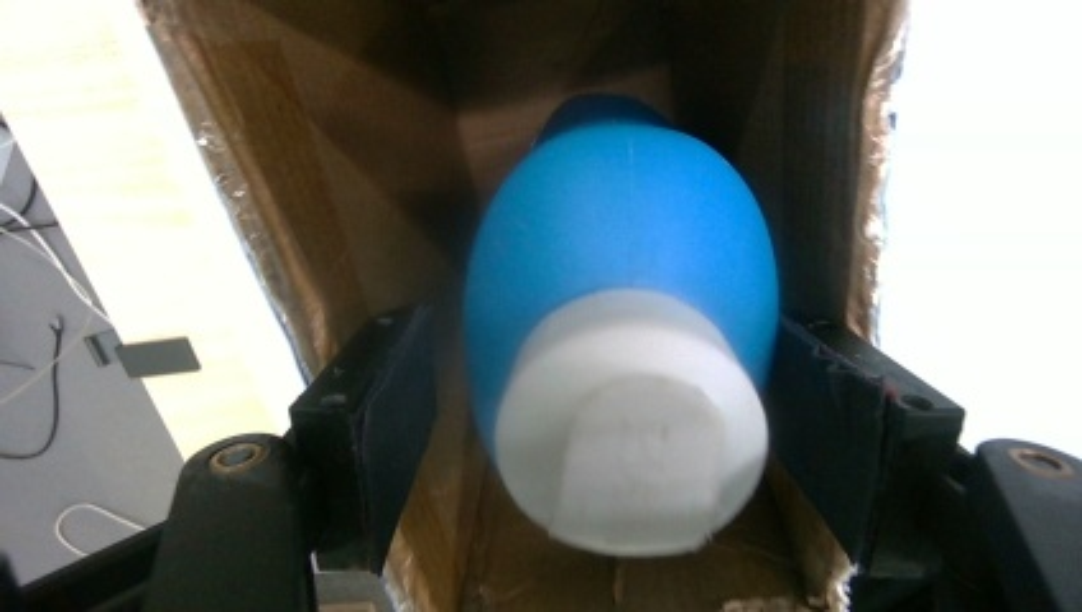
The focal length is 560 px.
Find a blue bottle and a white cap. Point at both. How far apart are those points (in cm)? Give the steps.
Blue bottle: pixel (613, 291), depth ≈ 7.2 cm
White cap: pixel (631, 447), depth ≈ 6.3 cm
Offset across the image ≈ 1.8 cm
Depth offset = 7.2 − 6.3 = 0.9 cm
Straight-line distance = √(offset across the image² + depth offset²) = √(1.8² + 0.9²) = 2.0 cm
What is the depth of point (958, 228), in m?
0.246
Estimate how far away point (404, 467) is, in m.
0.083
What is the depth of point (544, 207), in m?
0.080
